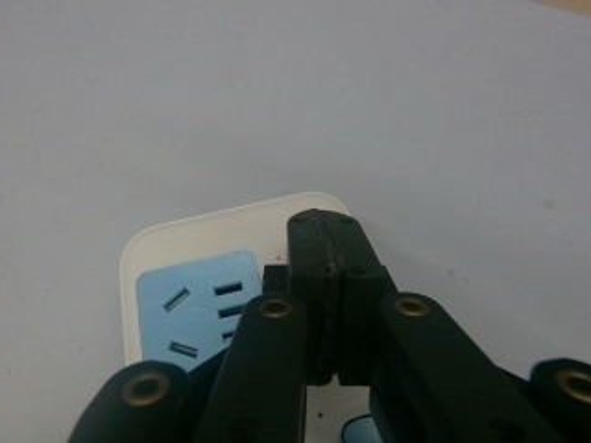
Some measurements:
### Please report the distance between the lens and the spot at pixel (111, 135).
About 17.1 centimeters

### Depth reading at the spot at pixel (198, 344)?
About 10.3 centimeters

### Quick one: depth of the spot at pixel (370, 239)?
About 15.0 centimeters

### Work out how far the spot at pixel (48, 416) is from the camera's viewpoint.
About 12.1 centimeters

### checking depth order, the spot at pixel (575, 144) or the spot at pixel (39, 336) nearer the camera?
The spot at pixel (39, 336)

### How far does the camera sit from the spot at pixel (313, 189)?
About 16.0 centimeters

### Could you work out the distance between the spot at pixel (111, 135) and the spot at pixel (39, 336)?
About 8.6 centimeters

